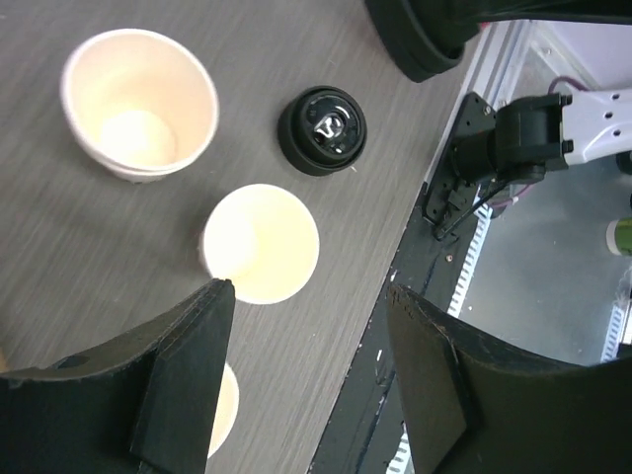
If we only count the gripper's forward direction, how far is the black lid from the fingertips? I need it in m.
0.252 metres
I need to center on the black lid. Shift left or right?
right
